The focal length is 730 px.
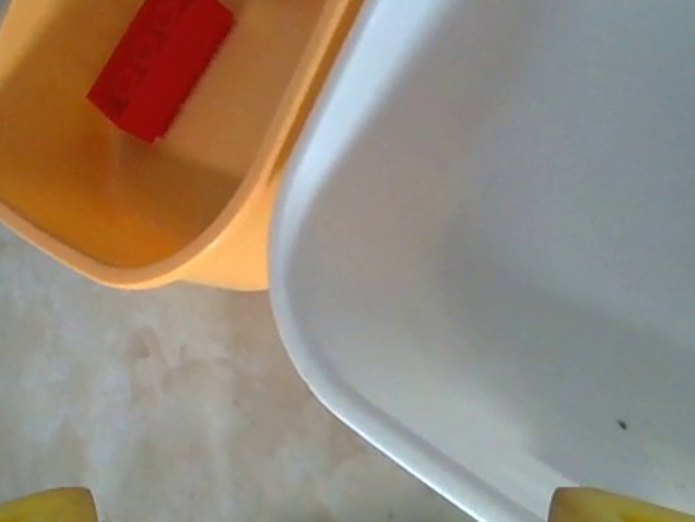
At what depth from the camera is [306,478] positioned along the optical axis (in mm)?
235

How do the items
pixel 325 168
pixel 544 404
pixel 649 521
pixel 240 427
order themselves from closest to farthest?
pixel 649 521, pixel 325 168, pixel 544 404, pixel 240 427

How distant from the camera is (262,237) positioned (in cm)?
20.5

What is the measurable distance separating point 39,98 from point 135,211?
0.060 m

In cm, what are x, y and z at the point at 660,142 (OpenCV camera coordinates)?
(8.5, -3.2, 19.9)

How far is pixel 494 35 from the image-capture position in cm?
20.7

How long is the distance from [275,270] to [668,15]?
13.2cm

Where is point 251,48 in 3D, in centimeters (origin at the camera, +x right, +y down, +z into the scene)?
(-3.9, -8.6, 29.0)

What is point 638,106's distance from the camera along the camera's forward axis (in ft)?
0.670

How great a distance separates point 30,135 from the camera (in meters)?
0.287

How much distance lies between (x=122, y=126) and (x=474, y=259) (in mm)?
156

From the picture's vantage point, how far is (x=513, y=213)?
0.704ft

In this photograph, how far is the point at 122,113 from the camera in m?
0.287

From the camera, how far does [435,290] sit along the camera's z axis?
217 millimetres

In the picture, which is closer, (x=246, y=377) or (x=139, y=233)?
(x=246, y=377)

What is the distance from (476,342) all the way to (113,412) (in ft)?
0.509

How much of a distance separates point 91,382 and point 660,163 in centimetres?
22.9

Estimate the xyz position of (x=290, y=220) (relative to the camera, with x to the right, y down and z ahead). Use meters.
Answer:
(-0.014, -0.010, 0.177)

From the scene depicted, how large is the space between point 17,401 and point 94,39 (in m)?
0.163

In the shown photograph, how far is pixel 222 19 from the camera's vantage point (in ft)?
0.958

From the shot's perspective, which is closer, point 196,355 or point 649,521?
point 649,521

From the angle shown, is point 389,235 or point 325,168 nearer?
point 325,168

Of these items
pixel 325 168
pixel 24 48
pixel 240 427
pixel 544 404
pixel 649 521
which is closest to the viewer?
pixel 649 521
